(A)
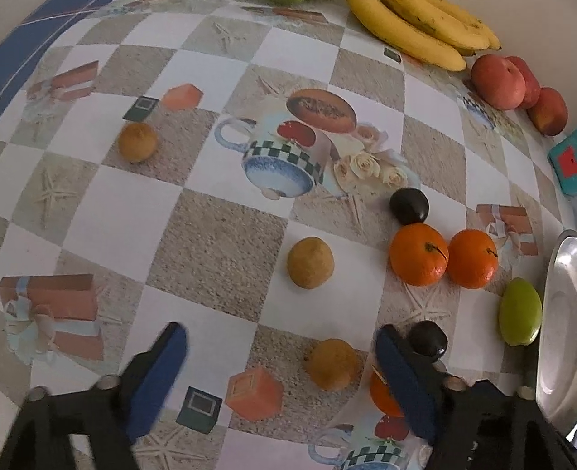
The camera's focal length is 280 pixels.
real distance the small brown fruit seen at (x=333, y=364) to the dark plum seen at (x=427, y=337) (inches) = 2.4
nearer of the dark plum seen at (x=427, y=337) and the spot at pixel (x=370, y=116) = dark plum seen at (x=427, y=337)
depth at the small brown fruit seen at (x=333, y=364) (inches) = 4.9
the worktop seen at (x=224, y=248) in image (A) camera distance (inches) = 6.0
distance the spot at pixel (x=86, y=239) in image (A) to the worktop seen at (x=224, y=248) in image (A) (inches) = 3.5
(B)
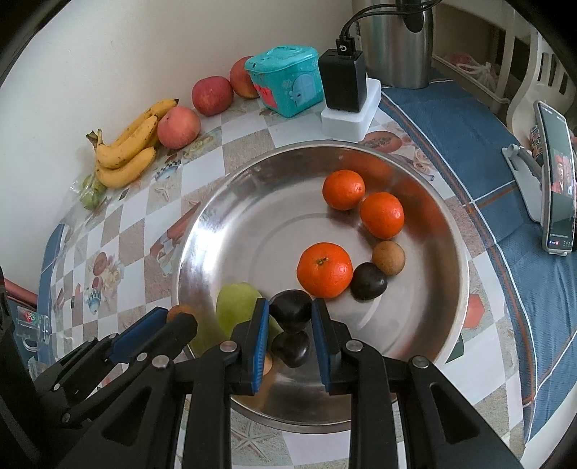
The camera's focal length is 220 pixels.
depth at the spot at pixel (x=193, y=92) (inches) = 11.3
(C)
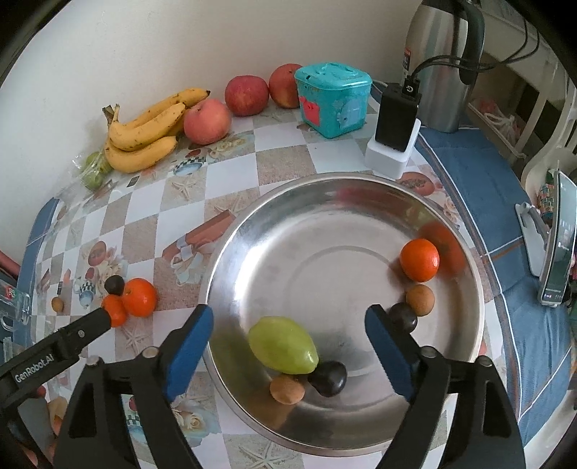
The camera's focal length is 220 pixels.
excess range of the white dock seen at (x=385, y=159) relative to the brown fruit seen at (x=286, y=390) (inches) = 3.1
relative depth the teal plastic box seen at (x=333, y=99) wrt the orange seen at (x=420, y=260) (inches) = 2.2
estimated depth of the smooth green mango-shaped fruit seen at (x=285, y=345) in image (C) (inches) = 5.5
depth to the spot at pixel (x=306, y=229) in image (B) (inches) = 7.7
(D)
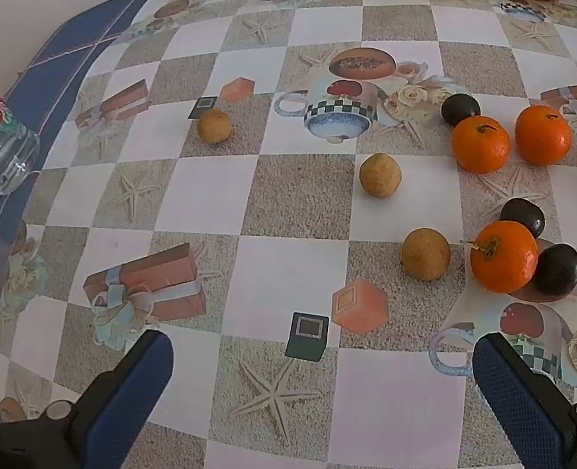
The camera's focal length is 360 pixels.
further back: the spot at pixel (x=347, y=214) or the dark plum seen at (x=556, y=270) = spot at pixel (x=347, y=214)
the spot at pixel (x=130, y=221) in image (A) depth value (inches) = 5.8
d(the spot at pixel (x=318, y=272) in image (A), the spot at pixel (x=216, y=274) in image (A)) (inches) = 2.2
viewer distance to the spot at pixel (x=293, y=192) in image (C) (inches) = 7.7
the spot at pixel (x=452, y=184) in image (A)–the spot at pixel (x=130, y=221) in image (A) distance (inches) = 9.2
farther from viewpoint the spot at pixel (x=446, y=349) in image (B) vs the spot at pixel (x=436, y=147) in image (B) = spot at pixel (x=436, y=147) in image (B)
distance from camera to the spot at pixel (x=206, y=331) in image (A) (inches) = 5.4
